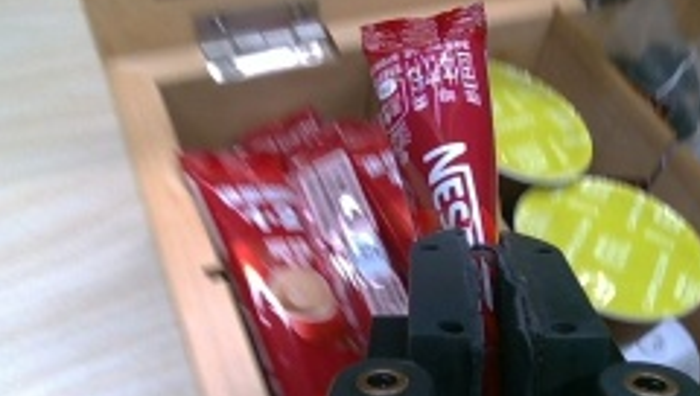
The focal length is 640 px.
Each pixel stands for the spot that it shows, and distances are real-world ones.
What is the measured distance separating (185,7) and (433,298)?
0.454ft

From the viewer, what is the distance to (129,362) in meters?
0.211

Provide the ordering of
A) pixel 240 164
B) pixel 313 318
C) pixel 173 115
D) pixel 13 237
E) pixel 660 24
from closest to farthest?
pixel 313 318 < pixel 240 164 < pixel 173 115 < pixel 660 24 < pixel 13 237

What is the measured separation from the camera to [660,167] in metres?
0.189

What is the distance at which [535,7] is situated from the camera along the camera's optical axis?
0.223 metres

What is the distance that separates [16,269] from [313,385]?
0.149m

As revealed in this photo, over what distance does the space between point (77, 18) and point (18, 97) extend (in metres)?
0.058

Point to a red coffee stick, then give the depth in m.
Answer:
[438,112], 0.110 m

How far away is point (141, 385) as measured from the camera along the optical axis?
20.6cm

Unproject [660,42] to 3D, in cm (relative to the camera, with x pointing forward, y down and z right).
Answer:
(21.6, -5.5, 10.9)

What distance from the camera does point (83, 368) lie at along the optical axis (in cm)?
20.9

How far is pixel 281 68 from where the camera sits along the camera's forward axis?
7.84 inches

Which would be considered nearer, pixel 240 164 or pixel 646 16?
pixel 240 164

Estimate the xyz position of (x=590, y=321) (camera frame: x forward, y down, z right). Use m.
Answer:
(0.076, 0.016, 0.031)

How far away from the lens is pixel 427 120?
11.1 centimetres

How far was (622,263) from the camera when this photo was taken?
0.152m

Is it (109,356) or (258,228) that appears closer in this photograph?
(258,228)

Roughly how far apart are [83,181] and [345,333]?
0.160 meters
